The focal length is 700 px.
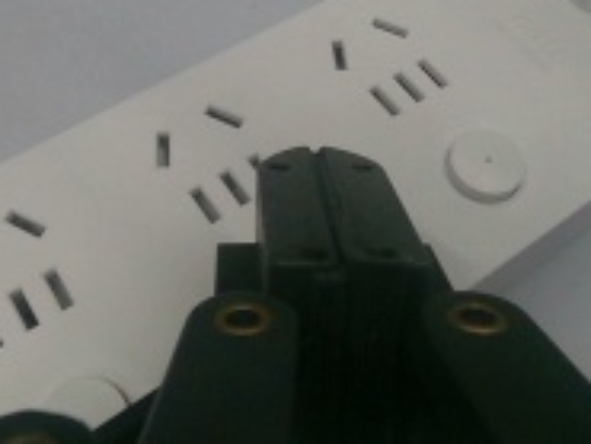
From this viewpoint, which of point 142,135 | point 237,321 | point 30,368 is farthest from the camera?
point 142,135

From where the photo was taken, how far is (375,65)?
14.1 centimetres

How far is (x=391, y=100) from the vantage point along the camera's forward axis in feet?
0.452

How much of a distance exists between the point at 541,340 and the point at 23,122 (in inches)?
5.30

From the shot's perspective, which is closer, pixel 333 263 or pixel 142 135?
pixel 333 263

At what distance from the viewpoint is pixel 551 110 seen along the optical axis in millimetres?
140

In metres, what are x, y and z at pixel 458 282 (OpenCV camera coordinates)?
(0.028, 0.010, 0.123)

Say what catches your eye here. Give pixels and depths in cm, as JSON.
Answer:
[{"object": "round white button", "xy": [487, 164], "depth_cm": 13.2}]

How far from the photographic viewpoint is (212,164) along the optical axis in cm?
12.8

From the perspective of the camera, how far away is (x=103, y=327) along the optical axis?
11.3cm

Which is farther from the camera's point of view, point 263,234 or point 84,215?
point 84,215

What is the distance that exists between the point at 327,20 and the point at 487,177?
4.7cm

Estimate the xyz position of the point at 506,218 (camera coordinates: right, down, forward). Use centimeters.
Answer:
(3.8, -0.1, 12.9)

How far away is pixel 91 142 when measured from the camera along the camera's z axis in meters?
0.128

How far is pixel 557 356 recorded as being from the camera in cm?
6.8

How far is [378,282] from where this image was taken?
0.077m
